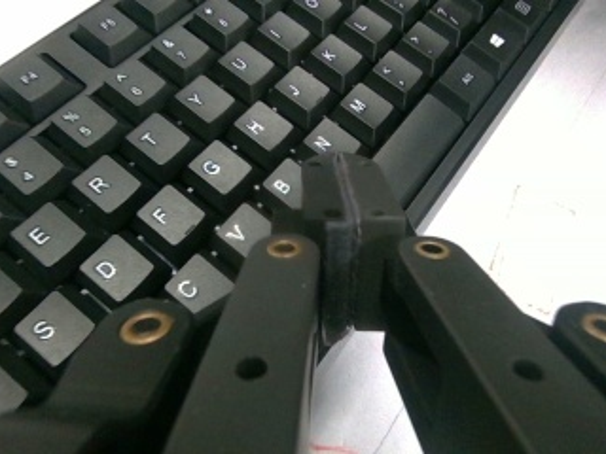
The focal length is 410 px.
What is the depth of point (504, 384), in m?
0.049
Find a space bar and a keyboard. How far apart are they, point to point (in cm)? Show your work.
Space bar: pixel (413, 150), depth: about 12.9 cm
Keyboard: pixel (101, 167), depth: about 11.1 cm
Gap in the image plane: about 8.9 cm
Depth gap = 12.9 - 11.1 = 1.8 cm
Straight-line distance = sqrt(gap in the image plane^2 + depth gap^2) = sqrt(8.9^2 + 1.8^2) = 9.1 cm
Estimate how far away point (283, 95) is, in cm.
12.7
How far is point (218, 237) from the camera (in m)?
0.109
